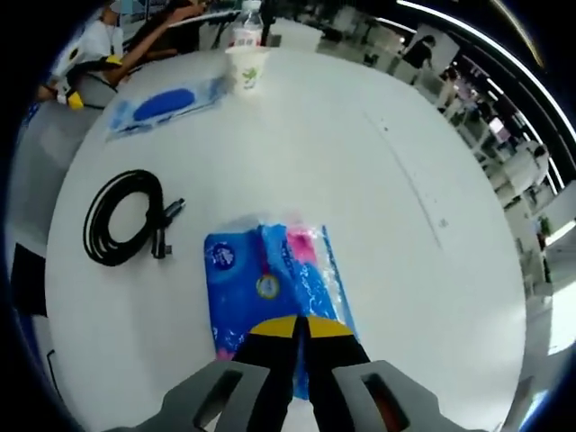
Operator: Who is nearer to the camera, point <398, 100> or point <189, 195>?
A: point <398, 100>
B: point <189, 195>
Robot: B
Operator: What's the distance from my viewpoint to point <318, 188>?
A: 189.5 centimetres
B: 19.9 centimetres
C: 42.1 centimetres
D: 89.3 centimetres
Robot: B
Operator: How much farther away does point <232, 144> sit than point <373, 322>?
A: 5.0 centimetres
B: 10.7 centimetres
Robot: A
Operator: Work out how far point <154, 133> is from the camera's viewpoint.
A: 87.3 centimetres
B: 18.5 centimetres
C: 189.8 centimetres
D: 40.1 centimetres
Robot: B
Operator: How far is point <177, 256> from where the picture was taken?
A: 68.9 centimetres
B: 23.4 centimetres
C: 40.2 centimetres
D: 13.7 centimetres
Robot: D
